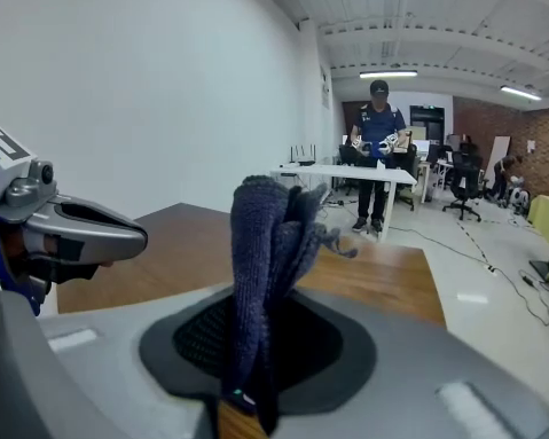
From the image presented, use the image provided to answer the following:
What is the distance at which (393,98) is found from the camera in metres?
4.223

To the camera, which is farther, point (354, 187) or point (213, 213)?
point (354, 187)

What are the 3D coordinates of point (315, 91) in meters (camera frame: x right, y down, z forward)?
(0.597, -1.733, 1.961)

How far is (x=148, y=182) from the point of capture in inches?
26.66

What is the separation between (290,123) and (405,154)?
1801 mm

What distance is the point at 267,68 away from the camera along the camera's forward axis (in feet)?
4.100

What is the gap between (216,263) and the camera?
419 millimetres

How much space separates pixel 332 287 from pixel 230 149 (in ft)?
3.530

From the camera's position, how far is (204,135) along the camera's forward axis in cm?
89.5

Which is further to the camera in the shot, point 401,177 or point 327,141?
point 327,141

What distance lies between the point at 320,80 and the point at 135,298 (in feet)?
9.158

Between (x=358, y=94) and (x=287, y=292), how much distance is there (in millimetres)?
5545

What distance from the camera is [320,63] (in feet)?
6.071

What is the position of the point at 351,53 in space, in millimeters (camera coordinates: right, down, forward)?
(1633, -3260, 2410)

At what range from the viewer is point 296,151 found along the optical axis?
198.8cm

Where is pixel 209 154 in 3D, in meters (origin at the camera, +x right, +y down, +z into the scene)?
(-0.398, -0.396, 0.958)

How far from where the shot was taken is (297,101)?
189.1 centimetres

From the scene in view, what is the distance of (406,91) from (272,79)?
12.748ft

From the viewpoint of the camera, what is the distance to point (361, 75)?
8.504 feet

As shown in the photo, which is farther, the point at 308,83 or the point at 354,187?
the point at 354,187

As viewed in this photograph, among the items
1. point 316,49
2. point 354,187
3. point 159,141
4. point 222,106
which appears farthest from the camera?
point 354,187

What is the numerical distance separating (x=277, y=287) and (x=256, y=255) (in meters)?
0.021

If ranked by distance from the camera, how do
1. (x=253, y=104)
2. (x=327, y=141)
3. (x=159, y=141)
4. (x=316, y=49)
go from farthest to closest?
(x=327, y=141), (x=316, y=49), (x=253, y=104), (x=159, y=141)
